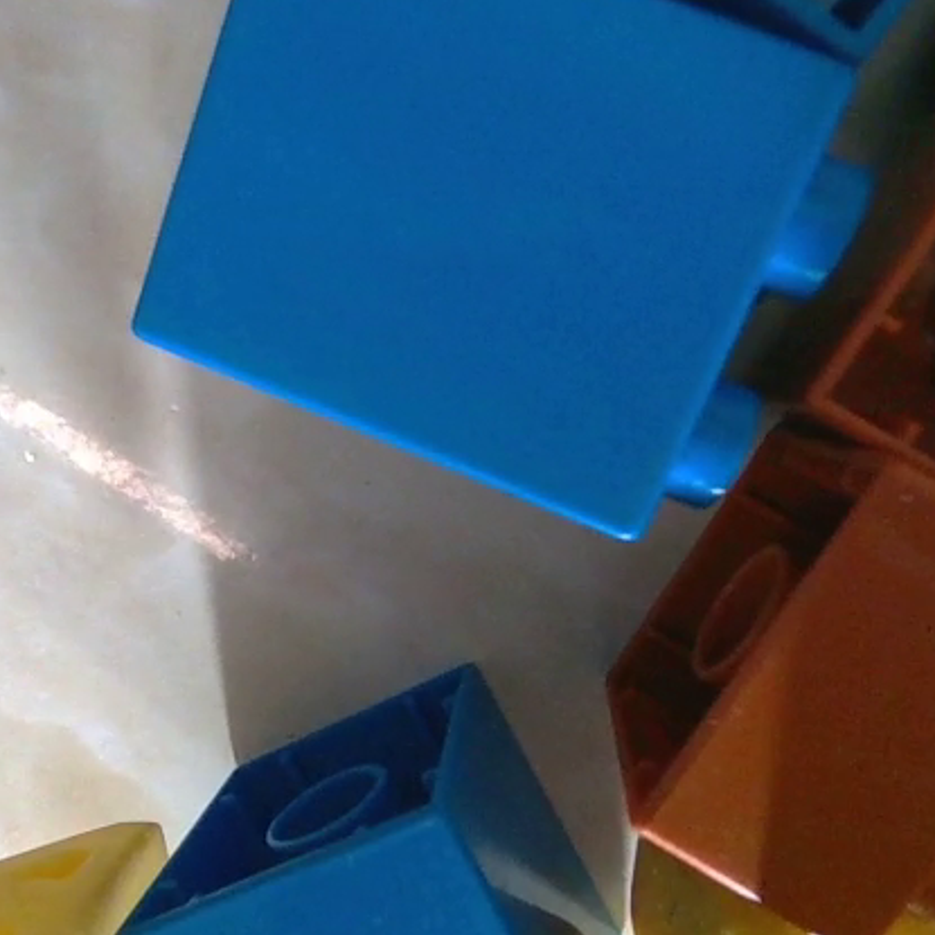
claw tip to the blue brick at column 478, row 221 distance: 7 centimetres
